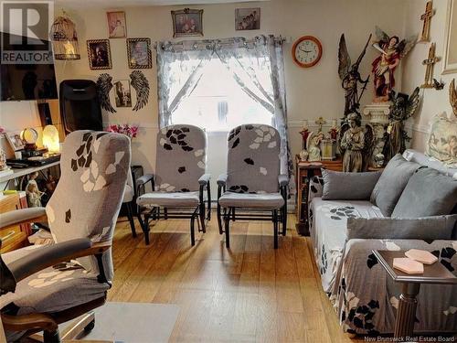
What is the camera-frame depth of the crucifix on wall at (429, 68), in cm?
269.6
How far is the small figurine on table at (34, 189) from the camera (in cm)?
299.8
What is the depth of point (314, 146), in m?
3.398
